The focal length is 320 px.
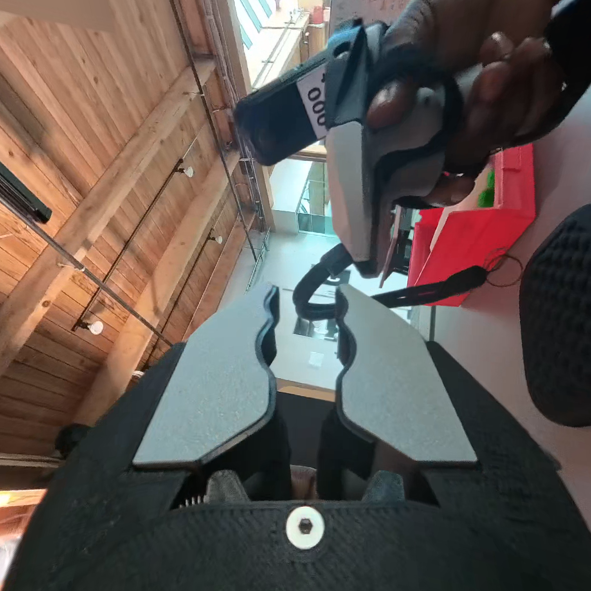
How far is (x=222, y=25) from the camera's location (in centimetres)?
384.8

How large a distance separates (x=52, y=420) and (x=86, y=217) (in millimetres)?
1872

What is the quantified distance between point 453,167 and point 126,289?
3985 millimetres

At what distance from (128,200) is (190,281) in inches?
64.59

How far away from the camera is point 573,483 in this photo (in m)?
0.233

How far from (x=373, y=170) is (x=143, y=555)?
0.138 metres

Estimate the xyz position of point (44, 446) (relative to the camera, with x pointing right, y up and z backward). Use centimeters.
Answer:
(-227.4, -138.3, -288.5)

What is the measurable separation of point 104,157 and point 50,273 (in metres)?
1.271

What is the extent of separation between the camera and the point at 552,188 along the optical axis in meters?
0.356

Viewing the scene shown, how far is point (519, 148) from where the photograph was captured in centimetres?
39.9

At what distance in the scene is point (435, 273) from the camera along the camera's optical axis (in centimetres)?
50.8

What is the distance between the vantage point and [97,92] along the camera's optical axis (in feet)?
9.619

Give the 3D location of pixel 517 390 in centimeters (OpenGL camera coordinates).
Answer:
(25.2, -10.9, -34.2)

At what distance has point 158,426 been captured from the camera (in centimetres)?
7.0

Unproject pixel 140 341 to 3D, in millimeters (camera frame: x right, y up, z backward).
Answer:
(-1697, -530, -3519)

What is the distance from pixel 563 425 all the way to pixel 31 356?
3432 millimetres

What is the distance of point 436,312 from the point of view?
78.5cm

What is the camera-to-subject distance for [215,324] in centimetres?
10.2
